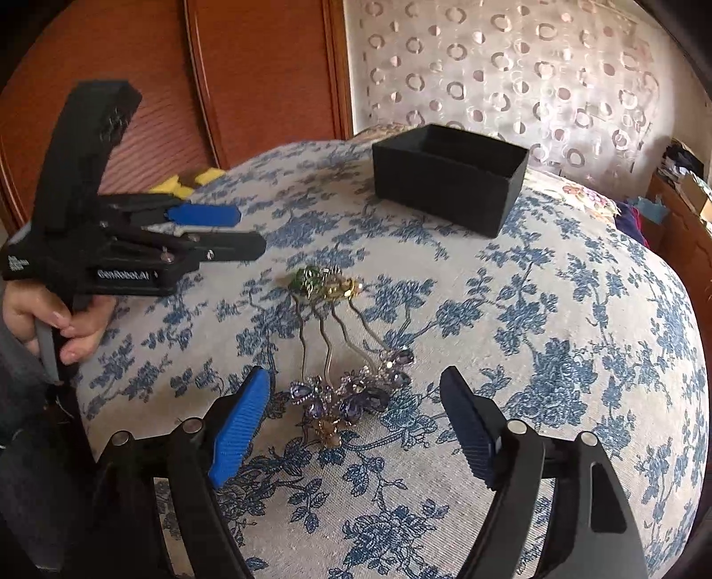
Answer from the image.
Please tell me the depth of the spot at pixel 432,181 as seen from the camera. Tell me briefly. Answer: That's 20.9 centimeters.
Please tell me the depth of the spot at pixel 256,438 as seen from the camera. Tell me briefly. Answer: That's 11.9 centimeters.
Please tell me the depth of the spot at pixel 526,341 as seen from the camera. Tell me briefly. Answer: That's 14.2 centimeters.
